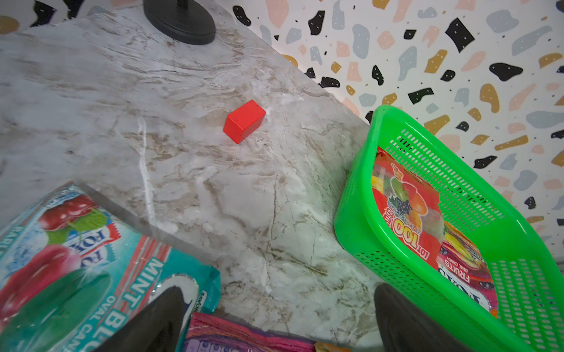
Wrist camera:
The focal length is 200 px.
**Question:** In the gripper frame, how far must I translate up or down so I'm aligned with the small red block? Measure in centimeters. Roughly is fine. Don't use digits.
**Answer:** Four centimetres up

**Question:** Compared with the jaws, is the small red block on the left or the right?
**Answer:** Left

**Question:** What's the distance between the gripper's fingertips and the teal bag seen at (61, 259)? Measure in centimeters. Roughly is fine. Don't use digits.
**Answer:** Fifteen centimetres

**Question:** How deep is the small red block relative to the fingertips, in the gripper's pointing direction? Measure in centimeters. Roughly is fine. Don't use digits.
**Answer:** Twenty centimetres

